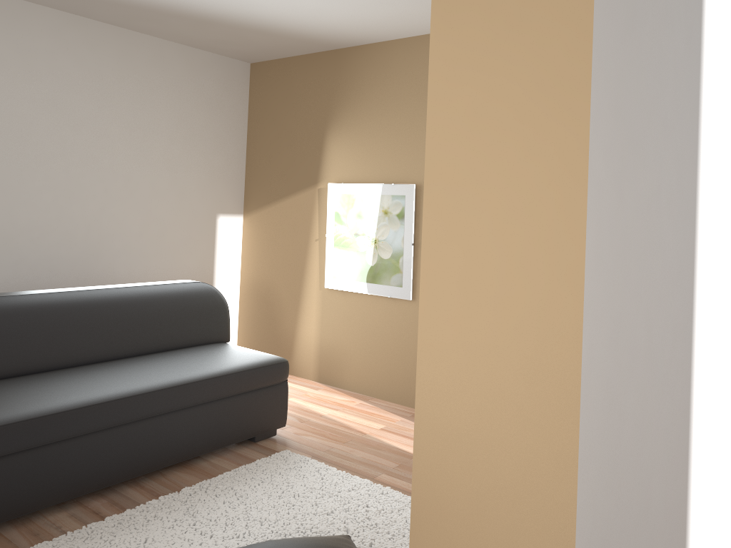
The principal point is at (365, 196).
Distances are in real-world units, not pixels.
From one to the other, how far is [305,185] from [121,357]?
6.84 feet

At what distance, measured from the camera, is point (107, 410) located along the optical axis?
9.22 feet

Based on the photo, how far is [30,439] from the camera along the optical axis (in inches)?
100

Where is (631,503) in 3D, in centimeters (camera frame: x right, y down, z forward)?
(43, 49, 101)

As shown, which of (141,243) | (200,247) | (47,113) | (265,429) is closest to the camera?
(265,429)

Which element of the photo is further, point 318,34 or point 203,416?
point 318,34

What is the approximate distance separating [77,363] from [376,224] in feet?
7.11

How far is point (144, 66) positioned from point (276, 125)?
3.78 ft

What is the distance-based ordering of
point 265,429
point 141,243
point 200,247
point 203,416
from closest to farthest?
1. point 203,416
2. point 265,429
3. point 141,243
4. point 200,247

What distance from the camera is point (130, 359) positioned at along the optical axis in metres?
3.49

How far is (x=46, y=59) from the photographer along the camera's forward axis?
165 inches

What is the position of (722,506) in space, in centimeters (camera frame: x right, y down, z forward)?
(97, 85, 171)

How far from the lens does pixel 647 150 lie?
1041mm

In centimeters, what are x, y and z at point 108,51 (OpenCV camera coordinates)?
(-185, -105, 453)

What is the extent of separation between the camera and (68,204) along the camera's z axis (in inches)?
170

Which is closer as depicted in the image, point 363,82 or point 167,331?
point 167,331

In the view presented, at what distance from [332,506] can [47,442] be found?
1.24 m

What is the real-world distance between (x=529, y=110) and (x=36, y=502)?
2.73 meters

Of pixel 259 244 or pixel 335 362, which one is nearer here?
pixel 335 362

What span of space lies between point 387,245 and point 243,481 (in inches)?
77.7

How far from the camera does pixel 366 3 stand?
3.83 meters

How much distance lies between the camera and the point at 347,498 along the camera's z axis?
289 cm

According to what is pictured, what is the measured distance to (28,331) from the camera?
3.17m
